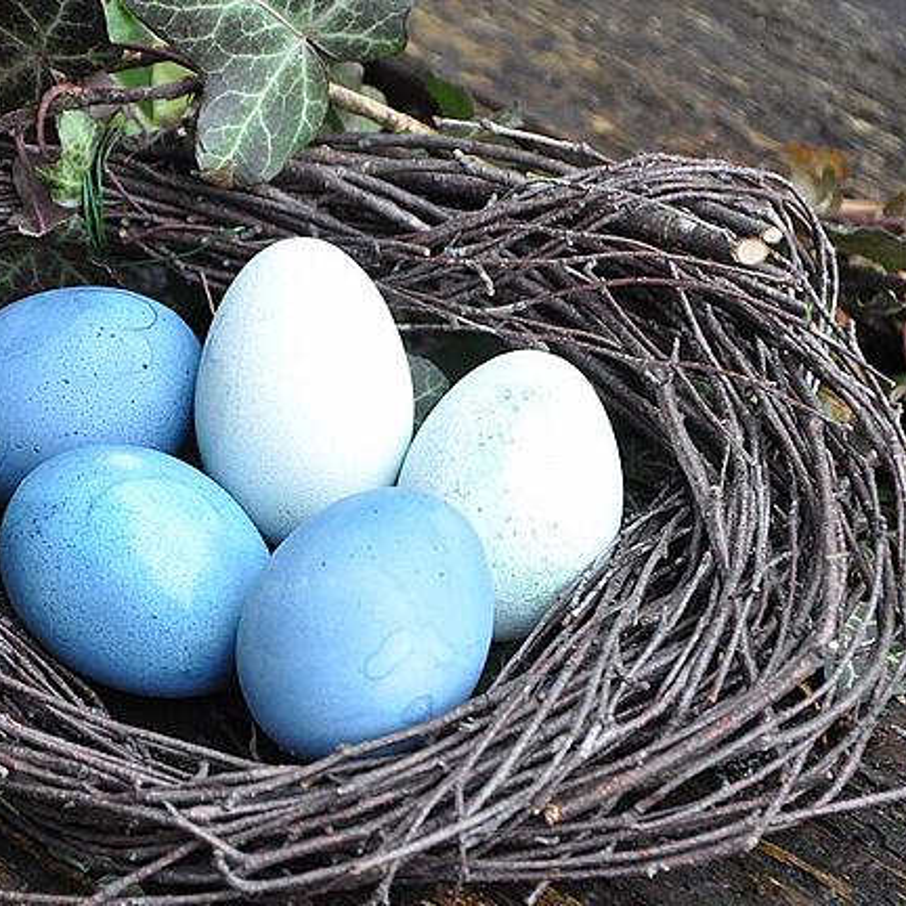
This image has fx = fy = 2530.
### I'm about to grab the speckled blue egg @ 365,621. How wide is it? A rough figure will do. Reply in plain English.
The real width of the speckled blue egg @ 365,621 is roughly 4 centimeters.

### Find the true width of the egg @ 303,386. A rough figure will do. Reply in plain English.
The breadth of the egg @ 303,386 is about 4 centimeters.

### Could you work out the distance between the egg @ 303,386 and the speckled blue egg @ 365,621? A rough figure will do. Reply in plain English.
The Euclidean distance from the egg @ 303,386 to the speckled blue egg @ 365,621 measures 6 centimeters.

